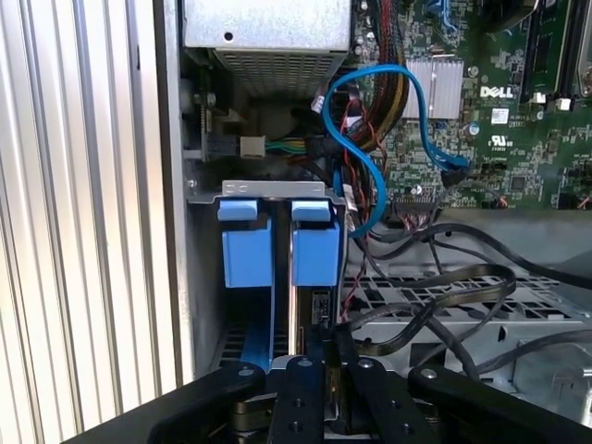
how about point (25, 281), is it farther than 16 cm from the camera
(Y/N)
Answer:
Y.
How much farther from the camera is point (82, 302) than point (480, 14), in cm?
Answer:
Just about 6.1 cm.
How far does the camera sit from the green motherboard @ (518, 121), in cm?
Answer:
Somewhere near 29.0 cm.
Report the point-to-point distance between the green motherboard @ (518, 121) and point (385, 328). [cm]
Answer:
I'd say 20.0 cm.
